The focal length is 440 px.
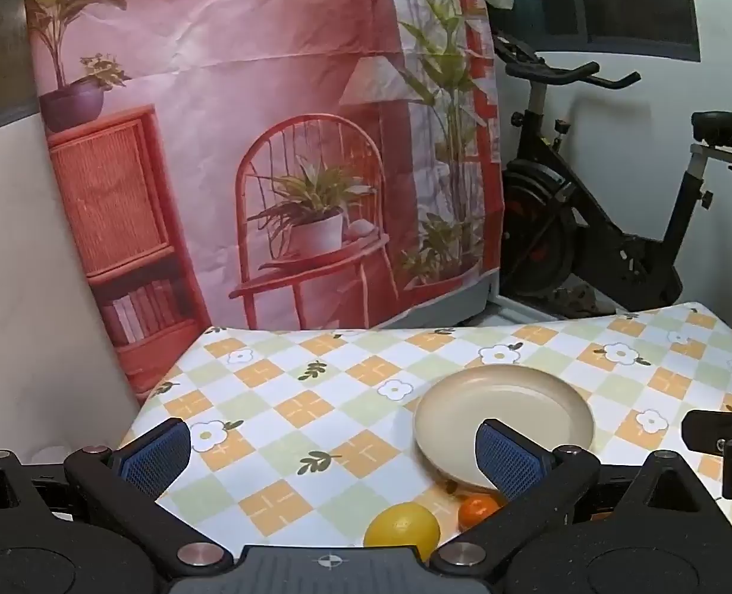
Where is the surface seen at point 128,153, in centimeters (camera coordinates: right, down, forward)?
(-43.3, -27.3, 71.2)

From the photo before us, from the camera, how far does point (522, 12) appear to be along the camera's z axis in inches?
61.22

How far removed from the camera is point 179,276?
848mm

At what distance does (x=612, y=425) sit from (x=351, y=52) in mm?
935

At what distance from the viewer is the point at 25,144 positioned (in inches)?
30.97

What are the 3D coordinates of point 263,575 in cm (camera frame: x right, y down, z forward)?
(-1.4, 3.9, 5.3)

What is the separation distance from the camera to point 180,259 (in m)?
0.841

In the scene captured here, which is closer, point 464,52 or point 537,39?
point 464,52

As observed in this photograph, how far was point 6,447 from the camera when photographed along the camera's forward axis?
90.5 cm

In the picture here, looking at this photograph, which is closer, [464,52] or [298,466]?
[298,466]

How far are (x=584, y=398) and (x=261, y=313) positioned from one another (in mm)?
753

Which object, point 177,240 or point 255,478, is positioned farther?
point 177,240

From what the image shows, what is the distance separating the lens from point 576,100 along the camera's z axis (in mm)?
1415

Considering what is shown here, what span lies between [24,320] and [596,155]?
1.899m

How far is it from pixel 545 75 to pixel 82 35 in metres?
1.106

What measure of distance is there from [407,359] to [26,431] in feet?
3.607

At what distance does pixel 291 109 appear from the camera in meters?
0.901

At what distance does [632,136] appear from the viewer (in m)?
1.285

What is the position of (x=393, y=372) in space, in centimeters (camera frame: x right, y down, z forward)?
(3.7, 9.8, 57.6)

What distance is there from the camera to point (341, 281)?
1.125 meters

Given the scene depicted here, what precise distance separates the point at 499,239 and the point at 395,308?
49.1 cm

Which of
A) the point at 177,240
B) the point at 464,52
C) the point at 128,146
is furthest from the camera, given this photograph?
the point at 464,52

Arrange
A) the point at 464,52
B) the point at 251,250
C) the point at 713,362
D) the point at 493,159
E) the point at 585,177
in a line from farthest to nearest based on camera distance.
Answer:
1. the point at 585,177
2. the point at 493,159
3. the point at 464,52
4. the point at 251,250
5. the point at 713,362
